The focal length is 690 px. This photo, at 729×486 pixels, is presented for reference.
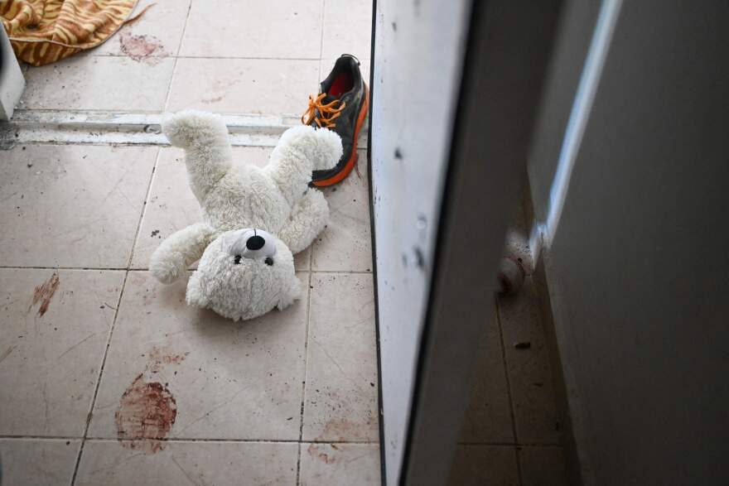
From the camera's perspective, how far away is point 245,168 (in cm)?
145

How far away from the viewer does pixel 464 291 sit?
0.53m

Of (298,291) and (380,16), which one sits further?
(298,291)

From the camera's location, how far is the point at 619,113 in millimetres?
1060

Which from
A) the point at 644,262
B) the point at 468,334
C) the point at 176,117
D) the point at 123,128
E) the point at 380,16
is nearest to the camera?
the point at 468,334

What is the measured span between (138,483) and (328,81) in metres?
1.03

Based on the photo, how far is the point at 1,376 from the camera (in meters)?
1.34

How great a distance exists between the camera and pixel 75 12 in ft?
6.59

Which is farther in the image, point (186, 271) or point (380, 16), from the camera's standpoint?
point (186, 271)

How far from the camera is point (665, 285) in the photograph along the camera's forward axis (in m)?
0.91

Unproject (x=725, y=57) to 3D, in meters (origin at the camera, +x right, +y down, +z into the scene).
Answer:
(0.40, -0.21, 0.77)

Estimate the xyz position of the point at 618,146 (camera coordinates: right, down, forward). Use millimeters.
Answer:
(391, -149, 1067)

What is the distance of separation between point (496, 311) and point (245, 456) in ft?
1.90

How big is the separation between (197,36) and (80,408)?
1161 mm

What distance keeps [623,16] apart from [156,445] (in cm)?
106

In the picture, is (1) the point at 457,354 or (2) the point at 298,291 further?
(2) the point at 298,291

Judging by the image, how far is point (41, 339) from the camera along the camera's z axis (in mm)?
1392

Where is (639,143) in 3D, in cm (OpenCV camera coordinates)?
(39, -14, 99)

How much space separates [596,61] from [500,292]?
0.51 metres

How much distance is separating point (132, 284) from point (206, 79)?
68 centimetres

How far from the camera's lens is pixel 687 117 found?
0.86 m

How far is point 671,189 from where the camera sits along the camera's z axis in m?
0.90

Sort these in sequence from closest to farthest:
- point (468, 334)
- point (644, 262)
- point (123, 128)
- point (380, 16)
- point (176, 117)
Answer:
1. point (468, 334)
2. point (644, 262)
3. point (380, 16)
4. point (176, 117)
5. point (123, 128)
